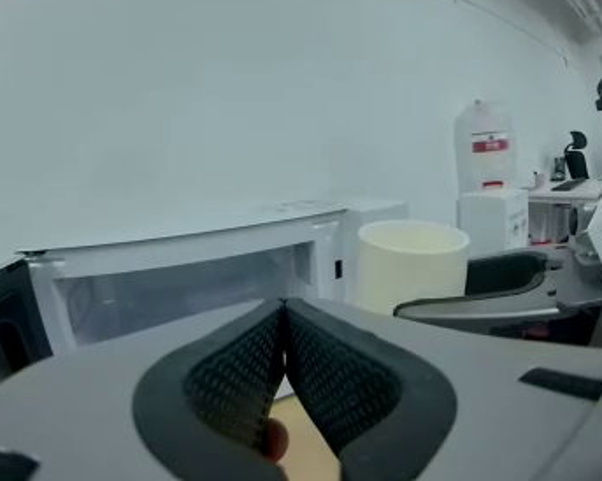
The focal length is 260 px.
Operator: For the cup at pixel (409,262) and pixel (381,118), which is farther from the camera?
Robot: pixel (381,118)
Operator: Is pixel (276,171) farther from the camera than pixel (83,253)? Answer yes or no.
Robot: yes
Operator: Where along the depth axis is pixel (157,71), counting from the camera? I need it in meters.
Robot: 0.704 m
